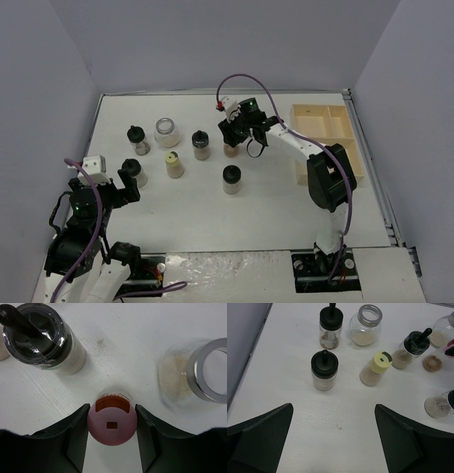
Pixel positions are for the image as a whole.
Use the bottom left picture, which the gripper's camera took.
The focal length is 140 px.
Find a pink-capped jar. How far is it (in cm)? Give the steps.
Pixel: (112, 426)
Edges: (94, 402), (130, 438)
Size in pixels = √((130 − 94)² + (438 − 402)²) = 51 px
Physical size ≈ 4.5 cm
Distance = focal length × physical size / size in pixels = 140 × 4.5 / 51 = 12.4 cm
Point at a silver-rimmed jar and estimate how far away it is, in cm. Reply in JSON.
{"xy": [177, 379], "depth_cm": 24.5}
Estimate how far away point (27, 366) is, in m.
0.24
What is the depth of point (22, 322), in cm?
10.7
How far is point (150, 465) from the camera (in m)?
0.09
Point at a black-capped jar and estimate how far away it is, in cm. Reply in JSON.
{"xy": [38, 335], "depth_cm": 13.0}
